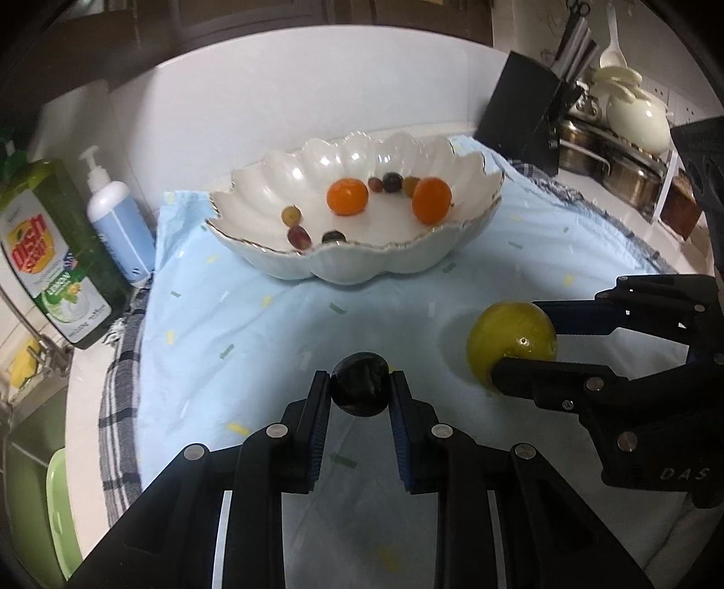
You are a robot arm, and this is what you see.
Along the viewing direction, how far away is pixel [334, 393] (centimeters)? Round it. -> About 11 centimeters.
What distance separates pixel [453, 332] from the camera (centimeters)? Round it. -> Around 19 centimeters.
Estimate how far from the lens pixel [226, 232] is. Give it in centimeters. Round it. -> I'd estimate 20 centimeters.
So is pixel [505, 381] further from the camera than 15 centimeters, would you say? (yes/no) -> no
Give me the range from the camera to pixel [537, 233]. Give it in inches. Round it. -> The depth is 10 inches.
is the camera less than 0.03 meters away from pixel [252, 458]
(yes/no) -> no
